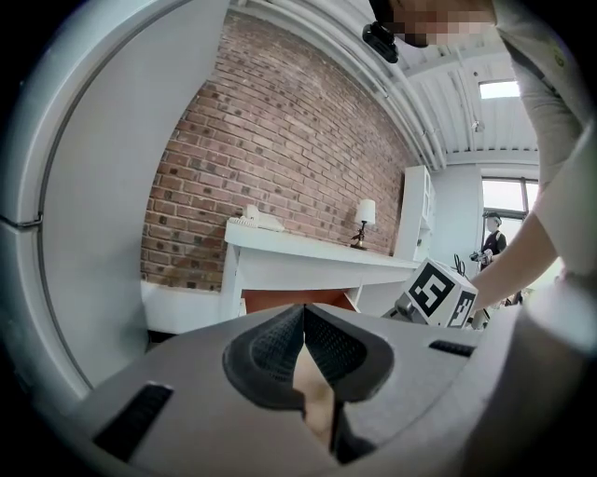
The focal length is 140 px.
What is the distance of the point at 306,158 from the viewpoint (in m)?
0.819

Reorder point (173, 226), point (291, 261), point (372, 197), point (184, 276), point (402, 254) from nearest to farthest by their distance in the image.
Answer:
point (291, 261)
point (173, 226)
point (184, 276)
point (372, 197)
point (402, 254)

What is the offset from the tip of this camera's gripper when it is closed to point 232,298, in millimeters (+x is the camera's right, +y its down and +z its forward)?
(-118, 47, 96)

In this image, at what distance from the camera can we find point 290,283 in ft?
0.810

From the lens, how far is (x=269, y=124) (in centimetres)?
66.6

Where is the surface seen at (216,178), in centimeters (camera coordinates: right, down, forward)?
(-40.0, -28.2, 59.1)

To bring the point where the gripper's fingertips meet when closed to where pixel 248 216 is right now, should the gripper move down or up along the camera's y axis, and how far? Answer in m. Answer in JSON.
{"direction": "up", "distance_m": 0.126}

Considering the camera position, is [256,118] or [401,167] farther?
[401,167]

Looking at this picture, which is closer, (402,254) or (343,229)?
(343,229)

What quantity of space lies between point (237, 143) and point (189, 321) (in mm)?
970

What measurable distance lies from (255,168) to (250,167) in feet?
0.082

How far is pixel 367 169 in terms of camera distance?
44.65 inches

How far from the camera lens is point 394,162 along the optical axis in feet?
4.578

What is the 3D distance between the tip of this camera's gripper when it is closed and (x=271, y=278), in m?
0.131

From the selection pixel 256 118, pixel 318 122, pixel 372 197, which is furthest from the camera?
pixel 372 197

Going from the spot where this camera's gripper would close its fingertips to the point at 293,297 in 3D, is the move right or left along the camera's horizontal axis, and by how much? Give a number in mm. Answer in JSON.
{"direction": "left", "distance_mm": 24}

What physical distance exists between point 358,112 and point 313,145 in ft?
2.455

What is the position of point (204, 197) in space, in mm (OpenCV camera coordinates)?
(-450, -189, 578)

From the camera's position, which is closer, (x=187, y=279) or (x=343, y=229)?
(x=187, y=279)

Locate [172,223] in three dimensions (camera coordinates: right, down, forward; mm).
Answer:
(-588, -64, 515)

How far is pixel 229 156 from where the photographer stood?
1.977ft

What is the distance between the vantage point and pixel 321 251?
199mm

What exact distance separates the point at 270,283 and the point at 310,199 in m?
0.729

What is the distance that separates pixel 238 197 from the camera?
66.0 cm

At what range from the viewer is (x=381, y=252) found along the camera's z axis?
1.445 metres

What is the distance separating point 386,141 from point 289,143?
4.252 feet

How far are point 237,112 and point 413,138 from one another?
7.529 ft
